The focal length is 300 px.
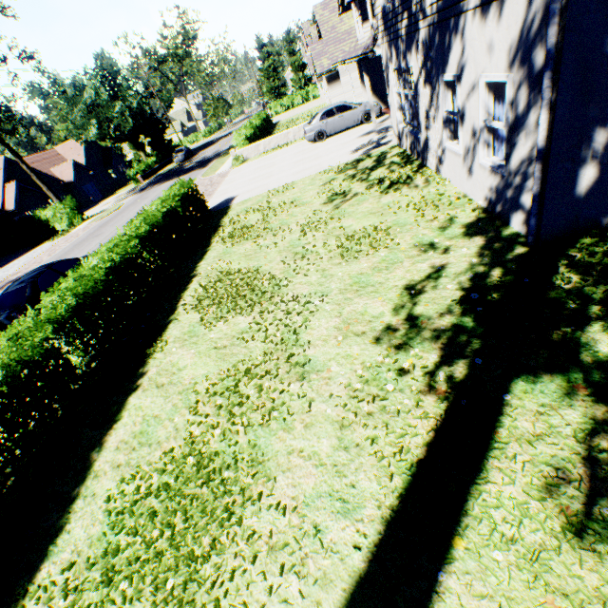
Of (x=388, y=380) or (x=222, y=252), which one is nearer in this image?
(x=388, y=380)

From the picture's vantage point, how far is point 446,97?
7426mm

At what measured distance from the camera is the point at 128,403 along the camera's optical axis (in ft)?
19.3

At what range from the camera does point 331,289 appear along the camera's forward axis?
6.51 meters

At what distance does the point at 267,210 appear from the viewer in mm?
12320

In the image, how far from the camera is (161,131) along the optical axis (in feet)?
148

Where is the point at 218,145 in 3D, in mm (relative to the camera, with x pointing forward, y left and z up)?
(43594, 12193, 22682)

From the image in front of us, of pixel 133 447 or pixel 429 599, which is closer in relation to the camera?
pixel 429 599

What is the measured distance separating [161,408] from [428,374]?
4.54 m

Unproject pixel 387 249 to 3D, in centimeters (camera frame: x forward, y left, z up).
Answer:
(696, -190, 125)

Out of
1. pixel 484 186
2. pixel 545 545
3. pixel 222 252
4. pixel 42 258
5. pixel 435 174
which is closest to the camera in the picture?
pixel 545 545

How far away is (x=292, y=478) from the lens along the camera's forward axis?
3.70 metres

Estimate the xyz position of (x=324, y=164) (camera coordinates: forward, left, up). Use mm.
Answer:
(14758, -992, 6756)

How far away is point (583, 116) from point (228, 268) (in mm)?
8066

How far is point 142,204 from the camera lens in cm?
2500

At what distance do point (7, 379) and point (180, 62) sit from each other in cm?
7693

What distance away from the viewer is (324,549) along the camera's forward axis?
10.0 feet

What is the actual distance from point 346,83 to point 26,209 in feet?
115

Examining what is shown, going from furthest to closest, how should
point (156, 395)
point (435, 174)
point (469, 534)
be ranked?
point (435, 174)
point (156, 395)
point (469, 534)

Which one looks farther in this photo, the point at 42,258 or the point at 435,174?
the point at 42,258

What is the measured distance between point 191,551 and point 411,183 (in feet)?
32.6

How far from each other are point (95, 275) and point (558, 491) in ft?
30.3

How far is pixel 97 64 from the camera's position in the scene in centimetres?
3959
